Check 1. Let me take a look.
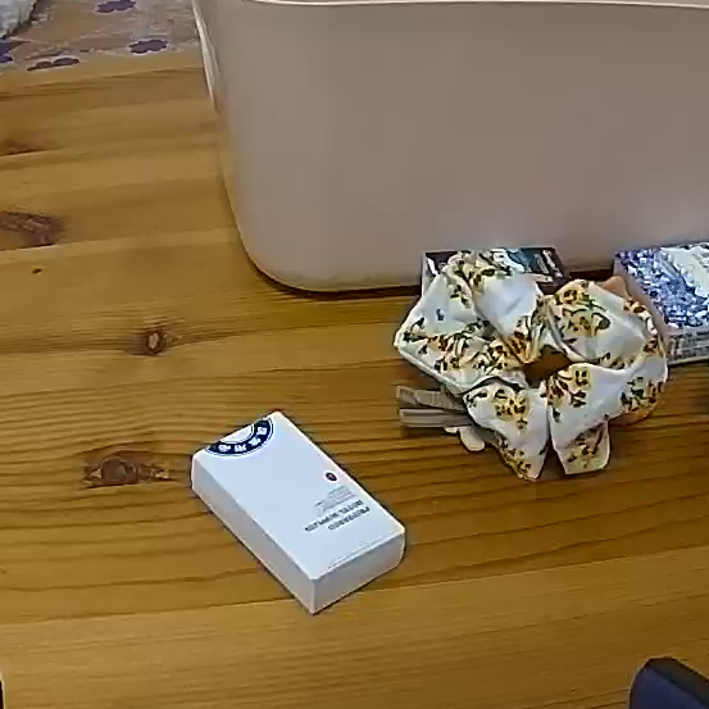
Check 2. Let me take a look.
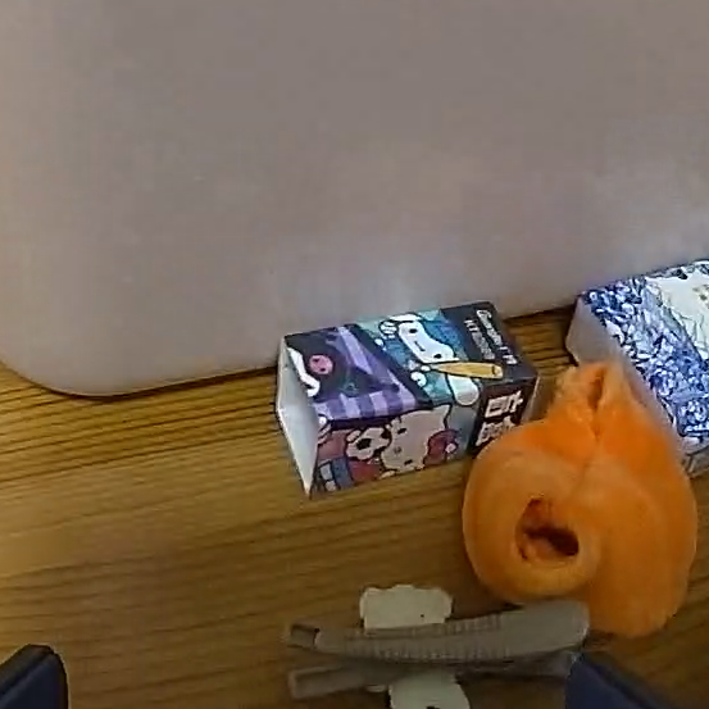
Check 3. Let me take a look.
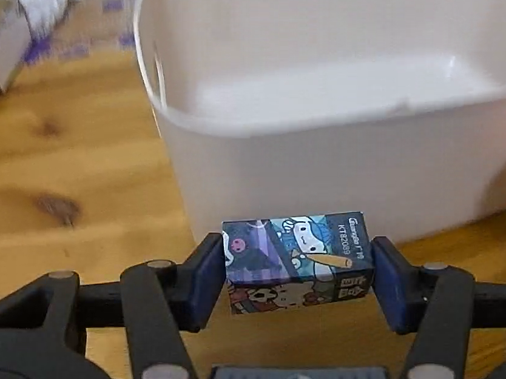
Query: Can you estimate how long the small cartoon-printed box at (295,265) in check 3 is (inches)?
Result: 1.8
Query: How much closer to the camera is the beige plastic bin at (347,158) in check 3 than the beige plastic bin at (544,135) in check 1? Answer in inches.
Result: 5.0
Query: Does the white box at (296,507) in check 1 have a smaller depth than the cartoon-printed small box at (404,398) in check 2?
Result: no
